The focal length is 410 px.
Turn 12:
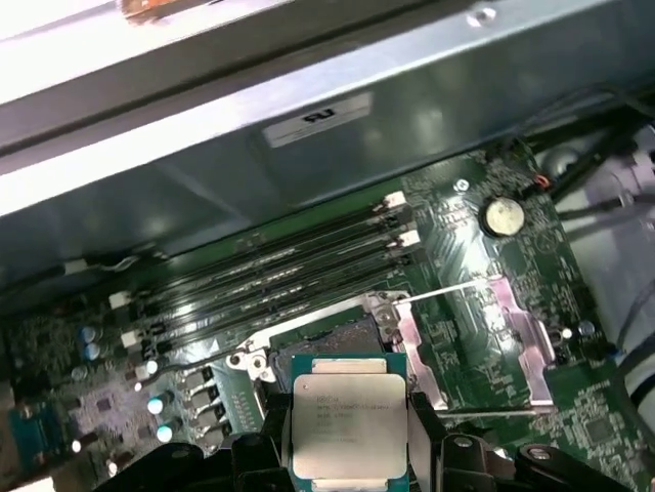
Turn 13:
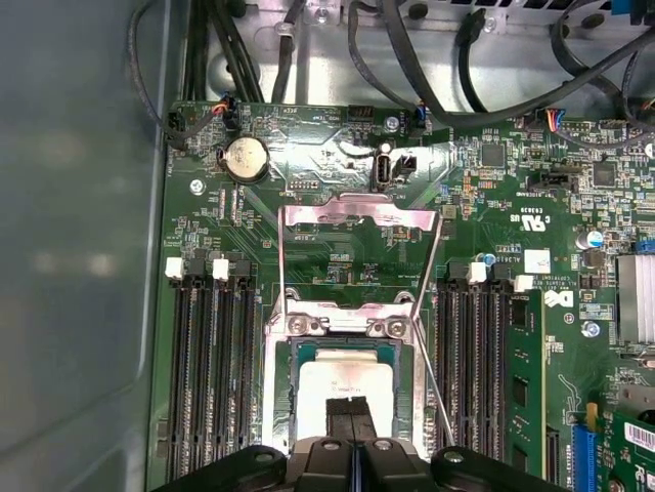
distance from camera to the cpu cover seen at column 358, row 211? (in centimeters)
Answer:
14.9 cm
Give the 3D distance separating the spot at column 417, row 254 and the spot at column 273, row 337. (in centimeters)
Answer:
7.9 cm
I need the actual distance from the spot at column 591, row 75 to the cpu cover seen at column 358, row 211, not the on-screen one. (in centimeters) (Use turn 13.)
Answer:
13.9 cm
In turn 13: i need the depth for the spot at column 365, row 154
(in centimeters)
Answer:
20.2 cm
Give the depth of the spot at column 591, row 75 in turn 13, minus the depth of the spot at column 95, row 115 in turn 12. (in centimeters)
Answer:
12.0 cm
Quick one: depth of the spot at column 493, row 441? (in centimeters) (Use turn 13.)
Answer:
18.9 cm
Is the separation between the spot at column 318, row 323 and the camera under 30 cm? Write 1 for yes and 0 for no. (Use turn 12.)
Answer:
1
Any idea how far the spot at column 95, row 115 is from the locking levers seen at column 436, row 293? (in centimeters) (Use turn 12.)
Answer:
18.3 cm
